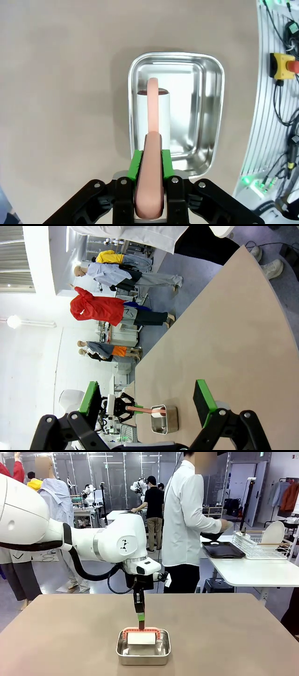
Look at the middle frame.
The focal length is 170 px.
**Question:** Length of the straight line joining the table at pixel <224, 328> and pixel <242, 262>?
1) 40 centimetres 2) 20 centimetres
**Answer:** 2) 20 centimetres

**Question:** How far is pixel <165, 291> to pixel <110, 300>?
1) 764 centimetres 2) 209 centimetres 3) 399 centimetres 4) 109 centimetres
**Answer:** 4) 109 centimetres

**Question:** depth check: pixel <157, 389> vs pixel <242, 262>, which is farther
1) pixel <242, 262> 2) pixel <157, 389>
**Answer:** 2) pixel <157, 389>

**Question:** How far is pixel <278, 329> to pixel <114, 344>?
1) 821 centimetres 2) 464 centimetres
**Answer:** 2) 464 centimetres

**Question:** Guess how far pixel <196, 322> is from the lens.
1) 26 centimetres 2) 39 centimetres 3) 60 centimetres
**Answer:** 3) 60 centimetres

